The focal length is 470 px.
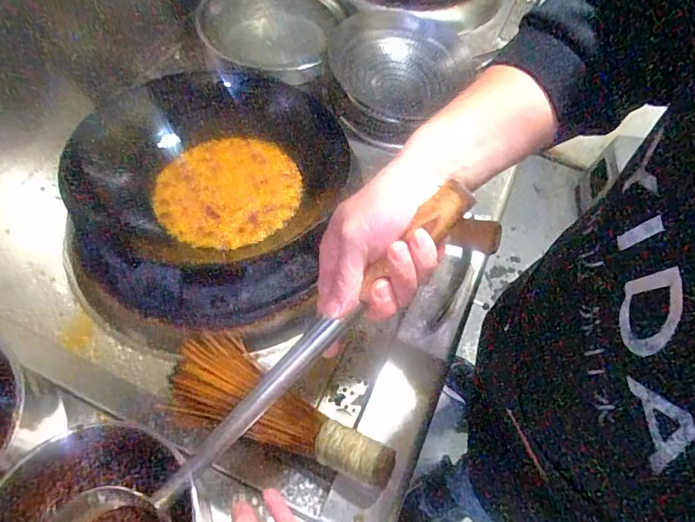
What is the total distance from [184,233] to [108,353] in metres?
0.191

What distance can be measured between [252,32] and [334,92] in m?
0.191

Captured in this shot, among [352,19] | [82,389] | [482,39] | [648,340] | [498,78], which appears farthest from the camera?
[482,39]

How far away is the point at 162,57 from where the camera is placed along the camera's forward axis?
2.936 ft

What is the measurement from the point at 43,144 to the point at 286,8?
50.3 centimetres

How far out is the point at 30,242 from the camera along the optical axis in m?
0.737

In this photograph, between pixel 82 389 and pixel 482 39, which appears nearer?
pixel 82 389

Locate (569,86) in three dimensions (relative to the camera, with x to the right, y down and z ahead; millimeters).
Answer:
(169, -133, 353)

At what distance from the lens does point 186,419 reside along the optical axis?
0.541 metres

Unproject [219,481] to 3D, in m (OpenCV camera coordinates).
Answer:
(-0.143, 0.245, 0.521)

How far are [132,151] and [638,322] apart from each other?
658 mm

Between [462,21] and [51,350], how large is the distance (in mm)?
963

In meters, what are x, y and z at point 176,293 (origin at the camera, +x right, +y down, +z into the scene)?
(-0.210, 0.040, 0.576)

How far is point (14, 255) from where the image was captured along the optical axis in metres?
0.722

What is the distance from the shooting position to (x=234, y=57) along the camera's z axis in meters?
0.830

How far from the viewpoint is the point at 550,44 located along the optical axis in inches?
13.89

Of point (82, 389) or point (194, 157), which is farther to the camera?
point (194, 157)

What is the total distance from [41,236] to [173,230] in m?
0.258

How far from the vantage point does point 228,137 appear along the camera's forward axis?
75.1cm

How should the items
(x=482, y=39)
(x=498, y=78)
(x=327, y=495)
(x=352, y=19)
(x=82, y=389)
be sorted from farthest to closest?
(x=482, y=39), (x=352, y=19), (x=82, y=389), (x=327, y=495), (x=498, y=78)

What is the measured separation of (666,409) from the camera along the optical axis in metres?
0.227

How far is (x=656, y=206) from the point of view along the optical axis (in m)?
0.402

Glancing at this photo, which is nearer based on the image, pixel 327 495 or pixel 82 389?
pixel 327 495
